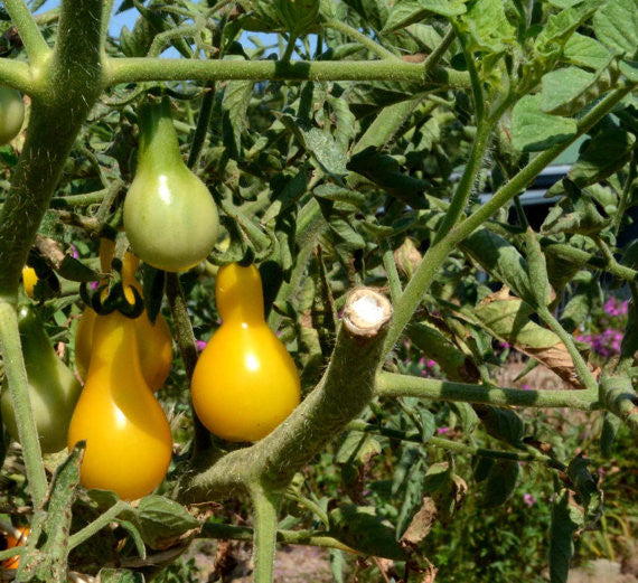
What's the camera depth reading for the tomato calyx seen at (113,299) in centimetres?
36.7

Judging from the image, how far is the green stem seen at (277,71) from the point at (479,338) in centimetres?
14.9

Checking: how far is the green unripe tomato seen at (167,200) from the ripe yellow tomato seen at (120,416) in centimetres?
7.0

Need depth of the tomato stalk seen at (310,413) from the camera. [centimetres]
33.8

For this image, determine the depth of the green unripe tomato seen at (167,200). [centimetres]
32.9

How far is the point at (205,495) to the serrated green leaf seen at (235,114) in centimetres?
11.6

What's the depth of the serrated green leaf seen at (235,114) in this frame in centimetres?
36.0

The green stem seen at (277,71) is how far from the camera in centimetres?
31.4

